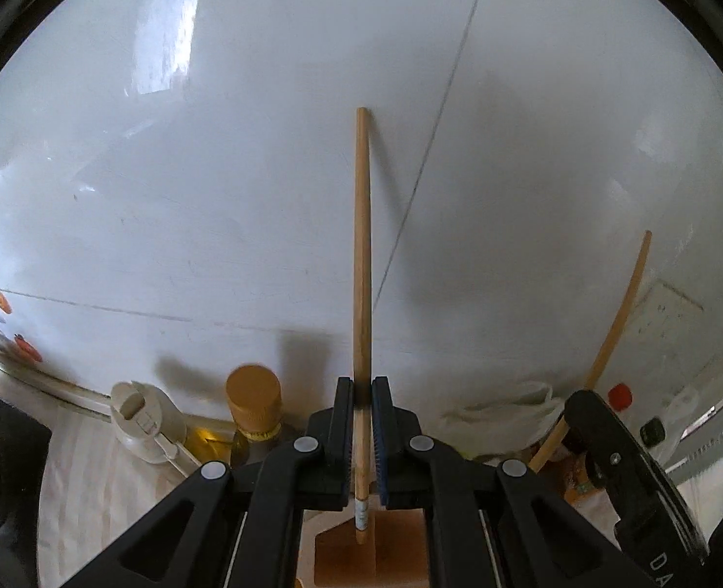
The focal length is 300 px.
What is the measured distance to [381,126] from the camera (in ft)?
0.368

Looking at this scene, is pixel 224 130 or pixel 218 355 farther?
pixel 218 355

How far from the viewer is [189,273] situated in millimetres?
159

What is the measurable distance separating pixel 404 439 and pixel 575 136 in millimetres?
161

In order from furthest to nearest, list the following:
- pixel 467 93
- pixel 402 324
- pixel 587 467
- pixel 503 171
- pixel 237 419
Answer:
pixel 587 467, pixel 402 324, pixel 237 419, pixel 503 171, pixel 467 93

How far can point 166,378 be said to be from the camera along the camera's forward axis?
23.1 centimetres

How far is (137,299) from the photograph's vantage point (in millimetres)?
168

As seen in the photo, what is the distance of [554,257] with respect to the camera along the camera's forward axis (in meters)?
0.161

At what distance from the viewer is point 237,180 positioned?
12.6 cm

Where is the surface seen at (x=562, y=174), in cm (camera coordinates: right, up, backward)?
(10.7, 6.6, -12.4)

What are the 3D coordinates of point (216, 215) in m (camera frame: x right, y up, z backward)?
(-0.074, 0.041, -0.136)

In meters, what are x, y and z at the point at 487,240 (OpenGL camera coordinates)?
(0.069, 0.030, -0.153)

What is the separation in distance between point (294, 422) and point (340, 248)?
20.6 cm

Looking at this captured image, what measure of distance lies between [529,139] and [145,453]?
0.326 metres

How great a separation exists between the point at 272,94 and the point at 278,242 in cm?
7.6

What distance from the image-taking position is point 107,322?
0.589 ft

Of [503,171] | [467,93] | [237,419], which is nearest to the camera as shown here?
[467,93]

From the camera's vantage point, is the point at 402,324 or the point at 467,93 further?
the point at 402,324

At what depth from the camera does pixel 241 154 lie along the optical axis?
0.117 meters

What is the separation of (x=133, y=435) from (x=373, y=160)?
24.1cm

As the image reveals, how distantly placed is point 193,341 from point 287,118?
0.172 m

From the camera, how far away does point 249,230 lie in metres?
0.144

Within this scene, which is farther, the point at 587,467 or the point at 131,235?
the point at 587,467
